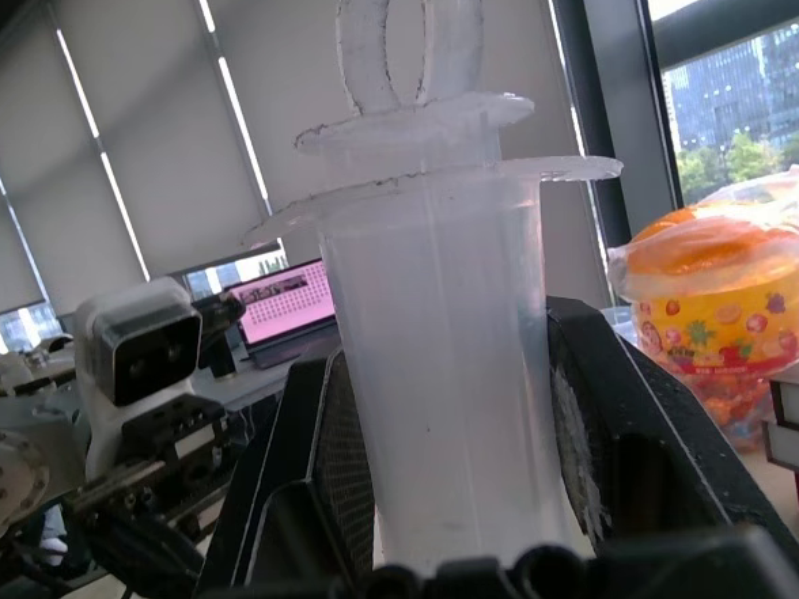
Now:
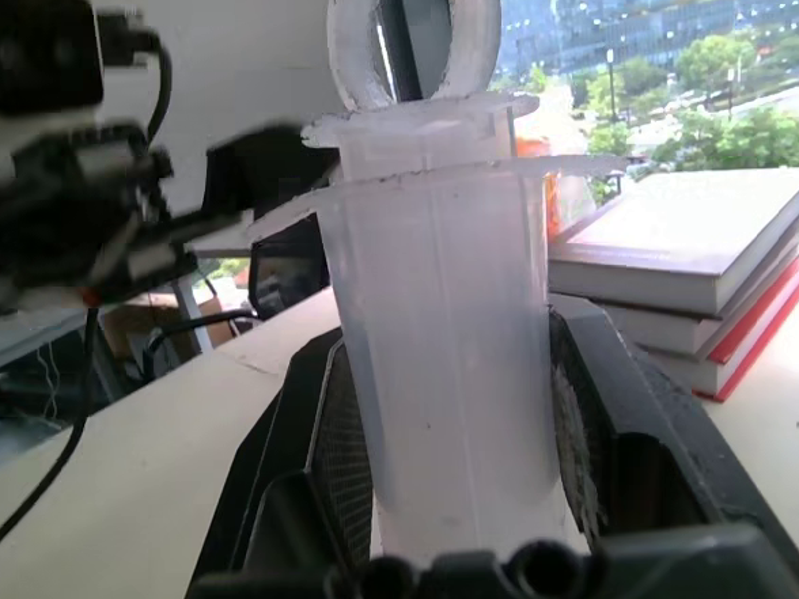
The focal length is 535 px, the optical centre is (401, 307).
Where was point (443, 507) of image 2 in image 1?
moved
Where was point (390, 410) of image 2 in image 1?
moved
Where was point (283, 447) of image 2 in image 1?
on the gripper
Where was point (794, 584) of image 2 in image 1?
on the gripper
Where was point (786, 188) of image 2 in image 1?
out of view
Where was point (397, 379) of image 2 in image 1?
moved
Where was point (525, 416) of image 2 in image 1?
moved
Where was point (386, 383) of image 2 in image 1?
moved
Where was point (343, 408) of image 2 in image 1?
on the gripper
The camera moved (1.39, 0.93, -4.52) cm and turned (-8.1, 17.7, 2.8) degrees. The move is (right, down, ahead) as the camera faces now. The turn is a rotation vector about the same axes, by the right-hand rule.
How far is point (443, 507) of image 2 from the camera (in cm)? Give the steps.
Match in image 1: it moved, so can't triangulate
Estimated depth ≈ 8.8 cm
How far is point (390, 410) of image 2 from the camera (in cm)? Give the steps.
Match in image 1: it moved, so can't triangulate
Estimated depth ≈ 8.6 cm
